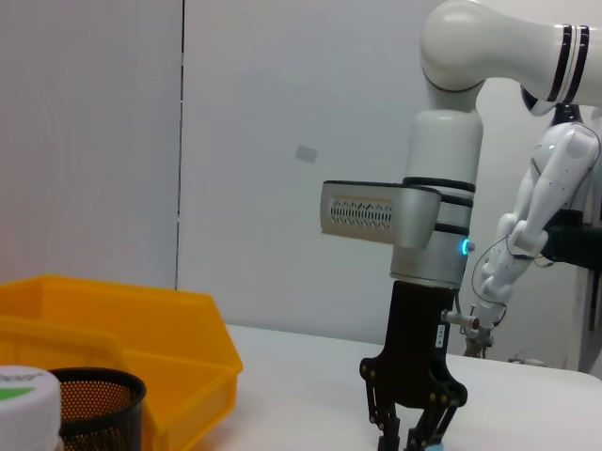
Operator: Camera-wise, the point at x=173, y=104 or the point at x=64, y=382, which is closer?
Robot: the point at x=64, y=382
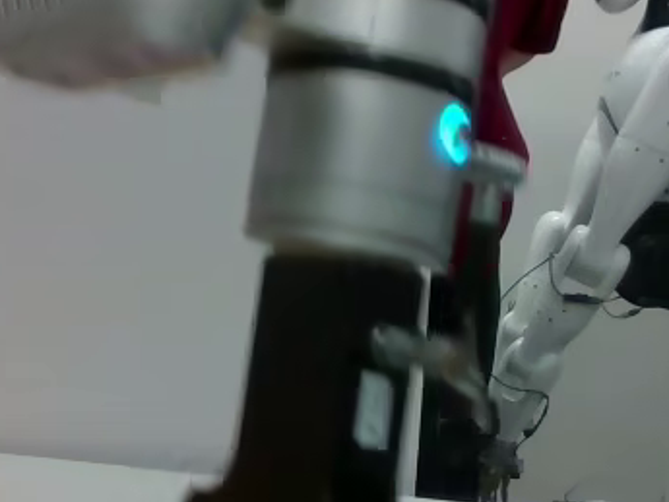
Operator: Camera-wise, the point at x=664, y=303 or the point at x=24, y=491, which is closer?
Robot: the point at x=24, y=491
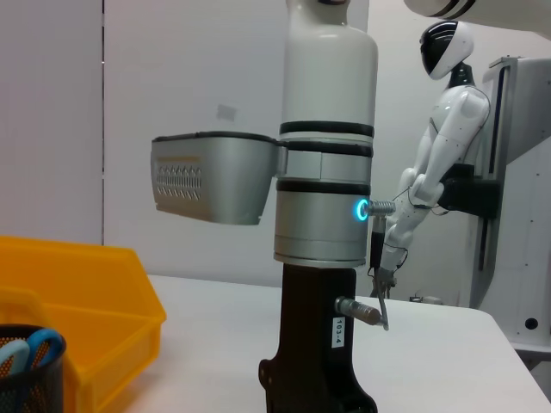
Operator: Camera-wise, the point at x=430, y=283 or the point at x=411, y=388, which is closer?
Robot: the point at x=411, y=388
